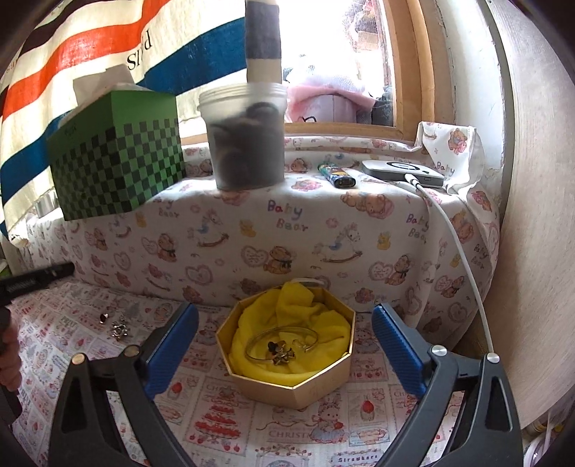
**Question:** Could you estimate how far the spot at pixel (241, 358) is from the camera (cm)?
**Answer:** around 16.7 centimetres

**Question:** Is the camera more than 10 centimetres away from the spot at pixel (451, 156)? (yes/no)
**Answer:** yes

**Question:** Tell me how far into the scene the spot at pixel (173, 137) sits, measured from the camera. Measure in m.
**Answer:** around 0.247 metres

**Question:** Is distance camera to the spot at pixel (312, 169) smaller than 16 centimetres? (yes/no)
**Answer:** no

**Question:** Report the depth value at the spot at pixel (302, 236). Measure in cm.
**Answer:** around 20.0 centimetres

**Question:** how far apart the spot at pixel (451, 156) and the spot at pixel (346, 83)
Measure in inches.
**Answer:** around 8.4 inches

